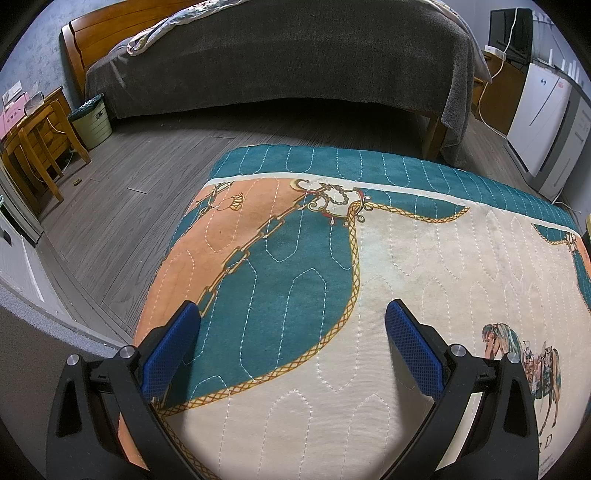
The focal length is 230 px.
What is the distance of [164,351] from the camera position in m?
0.07

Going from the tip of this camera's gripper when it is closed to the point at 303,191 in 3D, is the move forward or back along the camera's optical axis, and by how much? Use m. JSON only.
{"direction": "forward", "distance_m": 0.020}

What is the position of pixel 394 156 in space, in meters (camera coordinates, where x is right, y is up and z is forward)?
(0.087, 0.073, 0.171)

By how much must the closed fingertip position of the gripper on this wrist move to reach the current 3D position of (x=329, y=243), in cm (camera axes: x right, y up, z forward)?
(2.0, 3.6, 0.1)

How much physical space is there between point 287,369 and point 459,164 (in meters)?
0.79

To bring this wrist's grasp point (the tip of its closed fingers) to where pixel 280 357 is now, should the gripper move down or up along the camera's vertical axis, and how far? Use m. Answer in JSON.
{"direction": "down", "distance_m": 0.018}

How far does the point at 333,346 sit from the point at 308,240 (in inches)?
2.40

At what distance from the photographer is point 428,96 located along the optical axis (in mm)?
413

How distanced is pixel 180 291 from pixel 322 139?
0.64 m

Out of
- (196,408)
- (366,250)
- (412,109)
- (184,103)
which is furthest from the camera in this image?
(184,103)

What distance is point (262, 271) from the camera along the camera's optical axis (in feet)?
0.40

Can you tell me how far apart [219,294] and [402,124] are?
897 millimetres

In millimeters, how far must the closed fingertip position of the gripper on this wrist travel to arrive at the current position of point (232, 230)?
58

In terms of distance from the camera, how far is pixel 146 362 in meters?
0.06

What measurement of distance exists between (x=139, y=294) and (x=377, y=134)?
31.28 inches

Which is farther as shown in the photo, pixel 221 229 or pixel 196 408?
pixel 221 229

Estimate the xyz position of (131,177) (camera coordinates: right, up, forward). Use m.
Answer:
(-0.533, 0.214, 0.594)

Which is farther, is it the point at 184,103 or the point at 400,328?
the point at 184,103

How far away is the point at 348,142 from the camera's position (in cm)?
61.7

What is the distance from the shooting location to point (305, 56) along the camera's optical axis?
0.46 m

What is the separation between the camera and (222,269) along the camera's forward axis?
122 mm

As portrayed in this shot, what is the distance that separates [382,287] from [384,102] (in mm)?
575

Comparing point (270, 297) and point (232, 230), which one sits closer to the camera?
point (270, 297)

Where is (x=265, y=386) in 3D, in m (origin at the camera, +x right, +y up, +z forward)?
(-0.013, -0.066, 0.089)

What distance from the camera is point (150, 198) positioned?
0.52m

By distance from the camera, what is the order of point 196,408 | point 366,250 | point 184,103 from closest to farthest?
1. point 196,408
2. point 366,250
3. point 184,103

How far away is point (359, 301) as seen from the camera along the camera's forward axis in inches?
4.43
